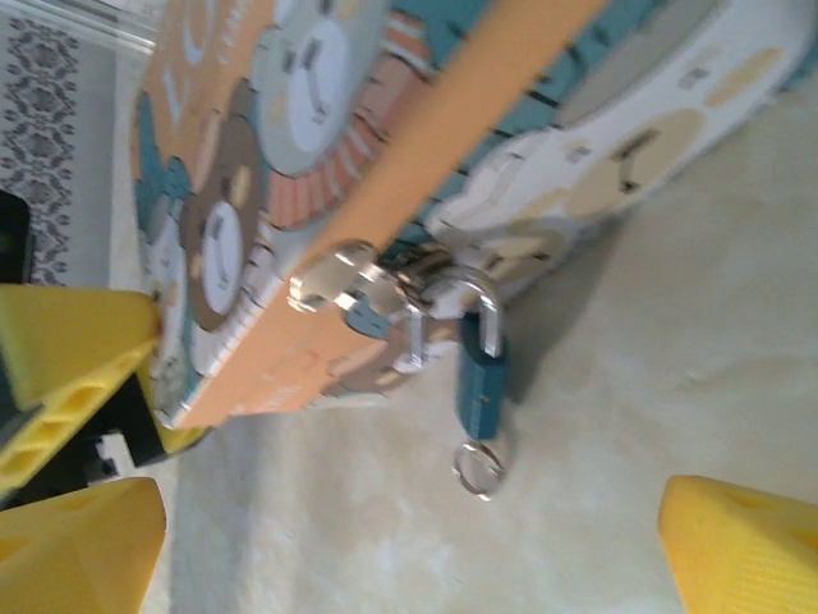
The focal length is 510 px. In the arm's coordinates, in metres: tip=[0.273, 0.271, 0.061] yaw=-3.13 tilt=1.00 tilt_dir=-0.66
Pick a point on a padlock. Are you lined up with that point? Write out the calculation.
Padlock: at (482, 380)
Spot straight below the gripper: (568, 465)
Gap right in the picture ≈ -0.008 m
Gap up in the picture ≈ 0.021 m
Picture right, in the arm's axes = (cos(yaw), sin(yaw)) = (cos(-3.13), sin(-3.13)) = (-1.000, -0.012)
Picture up, in the arm's axes = (-sin(yaw), cos(yaw)) = (0.012, -1.000)
Move = gap right × picture right + gap up × picture up = -0.008 × (-1.000, -0.012) + 0.021 × (0.012, -1.000) = (0.008, -0.021) m
Target = tip + move = (0.273, 0.271) + (0.008, -0.021) = (0.281, 0.250) m
Distance to move = √(0.008² + (-0.021)²) = 0.022 m
Lined up (within 0.02 m)? 0.022 ≥ 0.02, so no
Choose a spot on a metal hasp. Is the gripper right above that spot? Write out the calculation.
Metal hasp: at (335, 274)
Spot straight below the gripper: (568, 465)
Gap right in the picture ≈ -0.007 m
Gap up in the picture ≈ 0.042 m
Picture right, in the arm's axes = (cos(yaw), sin(yaw)) = (cos(-3.13), sin(-3.13)) = (-1.000, -0.012)
Picture up, in the arm's axes = (-sin(yaw), cos(yaw)) = (0.012, -1.000)
Move = gap right × picture right + gap up × picture up = -0.007 × (-1.000, -0.012) + 0.042 × (0.012, -1.000) = (0.008, -0.042) m
Target = tip + move = (0.273, 0.271) + (0.008, -0.042) = (0.281, 0.229) m
Distance to move = √(0.008² + (-0.042)²) = 0.043 m
Lined up (within 0.02 m)? 0.043 ≥ 0.02, so no
